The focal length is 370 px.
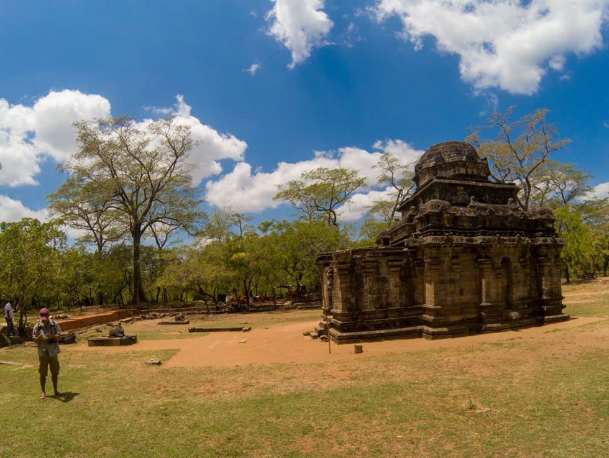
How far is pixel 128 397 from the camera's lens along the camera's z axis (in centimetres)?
736

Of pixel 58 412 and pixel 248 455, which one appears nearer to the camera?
pixel 248 455

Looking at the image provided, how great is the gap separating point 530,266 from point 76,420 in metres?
15.3

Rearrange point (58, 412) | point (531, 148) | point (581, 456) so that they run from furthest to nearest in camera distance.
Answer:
point (531, 148), point (58, 412), point (581, 456)

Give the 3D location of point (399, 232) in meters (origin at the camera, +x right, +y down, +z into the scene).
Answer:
(4.02, 0.16, 15.73)

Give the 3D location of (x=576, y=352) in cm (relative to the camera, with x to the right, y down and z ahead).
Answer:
(684, 309, 932)

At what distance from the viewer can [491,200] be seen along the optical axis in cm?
1538

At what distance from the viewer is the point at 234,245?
92.8 feet

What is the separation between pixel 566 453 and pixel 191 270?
24093 mm

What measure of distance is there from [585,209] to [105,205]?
5046 centimetres

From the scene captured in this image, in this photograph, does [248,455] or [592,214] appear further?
[592,214]

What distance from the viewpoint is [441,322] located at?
12.7 m

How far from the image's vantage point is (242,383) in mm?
8242

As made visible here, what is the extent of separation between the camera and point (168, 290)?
3594cm

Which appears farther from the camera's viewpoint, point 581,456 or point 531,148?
point 531,148

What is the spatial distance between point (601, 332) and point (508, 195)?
21.2ft

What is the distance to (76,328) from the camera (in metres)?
19.0

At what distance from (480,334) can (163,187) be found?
2878 centimetres

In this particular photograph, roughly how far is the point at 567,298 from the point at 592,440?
21481 mm

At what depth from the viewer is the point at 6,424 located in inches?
232

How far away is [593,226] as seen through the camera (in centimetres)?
4219

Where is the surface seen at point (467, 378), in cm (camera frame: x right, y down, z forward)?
(340, 314, 777)

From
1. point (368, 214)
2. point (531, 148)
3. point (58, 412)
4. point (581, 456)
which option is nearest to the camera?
point (581, 456)
